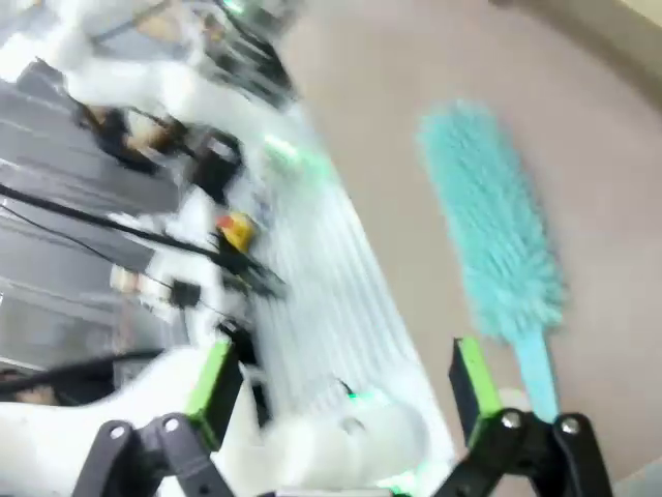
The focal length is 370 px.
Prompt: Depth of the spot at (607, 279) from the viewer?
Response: 29.6 centimetres

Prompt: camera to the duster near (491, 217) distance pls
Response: 38.4 centimetres

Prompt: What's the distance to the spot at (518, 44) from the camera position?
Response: 41.5 centimetres

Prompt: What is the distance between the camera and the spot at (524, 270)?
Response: 34.4 centimetres

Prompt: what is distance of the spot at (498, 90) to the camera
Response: 43.2 centimetres

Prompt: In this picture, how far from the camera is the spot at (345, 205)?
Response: 81.6 centimetres

